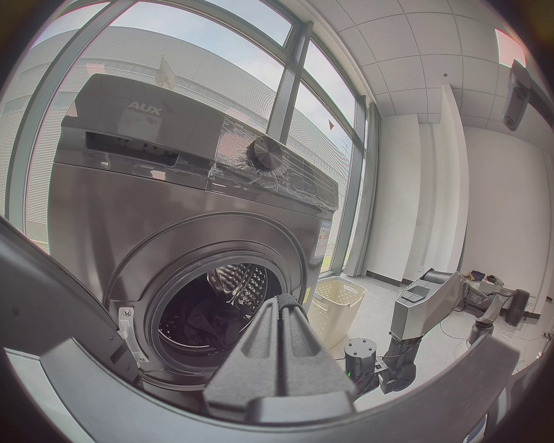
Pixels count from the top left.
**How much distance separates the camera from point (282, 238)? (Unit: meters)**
roughly 0.32 meters

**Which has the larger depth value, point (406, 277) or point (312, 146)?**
point (406, 277)

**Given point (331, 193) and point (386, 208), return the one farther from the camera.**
point (386, 208)

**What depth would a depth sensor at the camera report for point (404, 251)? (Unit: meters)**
roughly 1.76 meters

